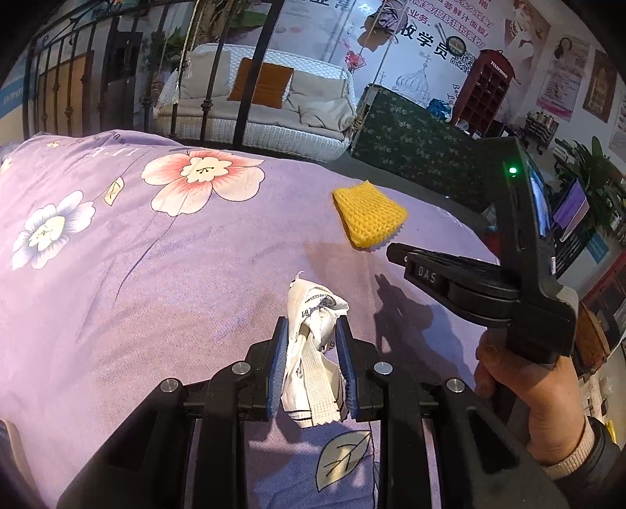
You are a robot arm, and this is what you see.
Operator: What's the range from the camera to point <300, 78>? Give it in cm.
Robot: 128 centimeters or so.
Operator: How far away does point <433, 387> sit from the point where this was shot? Give it in cm.
Robot: 7 centimeters, roughly.
Operator: whats closer to the camera point <361, 388> or point <277, 213>
Robot: Point <361, 388>, it seems.
Operator: So which is further, point <420, 119> or point <299, 462>?
Robot: Point <420, 119> is deeper.
Operator: Report the depth value at point <119, 343>. Give it in cm.
Robot: Depth: 12 centimeters.
Operator: Q: distance between point <119, 343> and point <277, 213>? Give it in cm.
Robot: I get 21 centimeters.
Operator: How far is point <300, 78> located from point <420, 119>? Give it in cm.
Robot: Around 117 centimeters, point to point.
